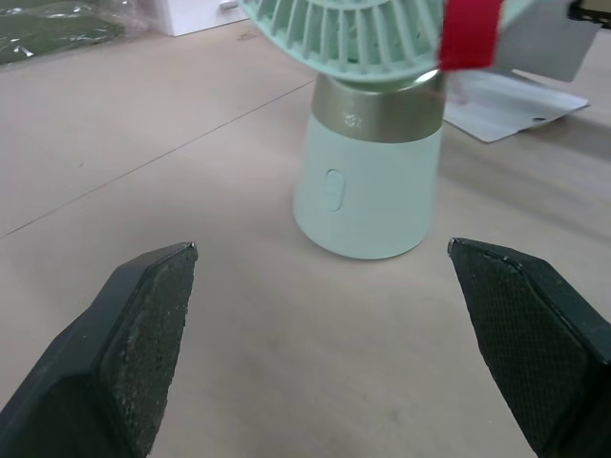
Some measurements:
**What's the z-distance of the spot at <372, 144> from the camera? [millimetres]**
167

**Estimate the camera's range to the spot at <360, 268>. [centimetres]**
19.2

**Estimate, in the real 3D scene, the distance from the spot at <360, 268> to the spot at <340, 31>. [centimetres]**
11.4

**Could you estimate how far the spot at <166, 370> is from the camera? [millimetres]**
76

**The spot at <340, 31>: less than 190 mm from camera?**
Yes.

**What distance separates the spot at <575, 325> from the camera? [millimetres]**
61

